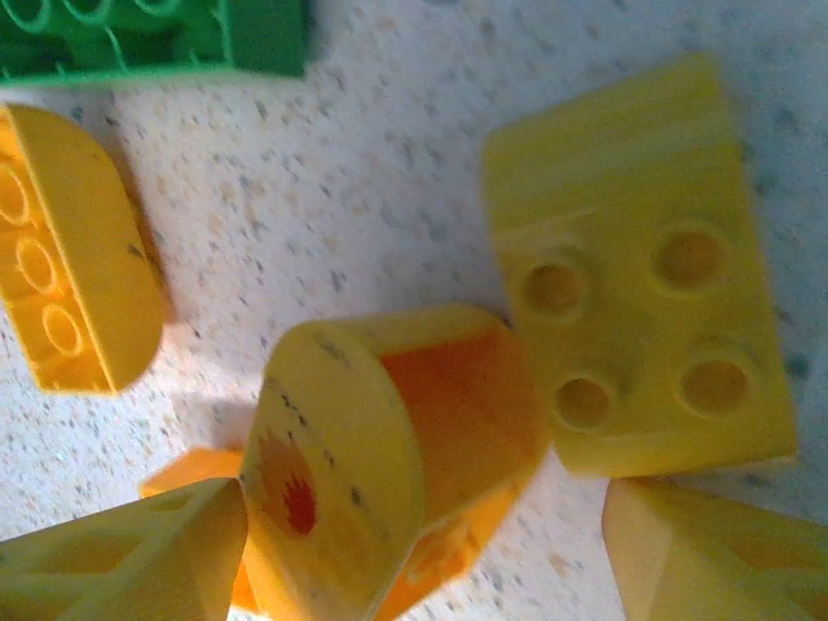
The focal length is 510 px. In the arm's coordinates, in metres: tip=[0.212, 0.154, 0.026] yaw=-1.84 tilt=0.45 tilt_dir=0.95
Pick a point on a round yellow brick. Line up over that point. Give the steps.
Round yellow brick: at (390, 441)
Spot straight below the gripper: (423, 503)
Error right in the picture ≈ 0.004 m
Error up in the picture ≈ 0.025 m
Picture right, in the arm's axes = (cos(yaw), sin(yaw)) = (cos(-1.84), sin(-1.84)) = (-0.266, -0.964)
Picture up, in the arm's axes = (-sin(yaw), cos(yaw)) = (0.964, -0.266)
Move = error right · picture right + error up · picture up = 0.004 · (-0.266, -0.964) + 0.025 · (0.964, -0.266) = (0.023, -0.011) m
Target = tip + move = (0.212, 0.154) + (0.023, -0.011) = (0.235, 0.143) m
Length of the move = √(0.023² + (-0.011)²) = 0.025 m
Lined up already (within 0.02 m)? 0.025 ≥ 0.02, so no
